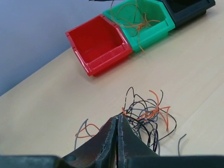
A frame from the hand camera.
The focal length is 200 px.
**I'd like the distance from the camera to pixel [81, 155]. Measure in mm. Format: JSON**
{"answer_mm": 77}

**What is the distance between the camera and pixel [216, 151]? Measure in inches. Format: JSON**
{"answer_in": 9.8}

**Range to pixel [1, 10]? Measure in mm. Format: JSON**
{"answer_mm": 608}

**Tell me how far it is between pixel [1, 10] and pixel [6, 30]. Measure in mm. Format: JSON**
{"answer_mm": 58}

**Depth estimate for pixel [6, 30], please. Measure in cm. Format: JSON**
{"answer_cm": 63.1}

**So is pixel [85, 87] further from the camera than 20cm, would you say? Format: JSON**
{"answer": true}

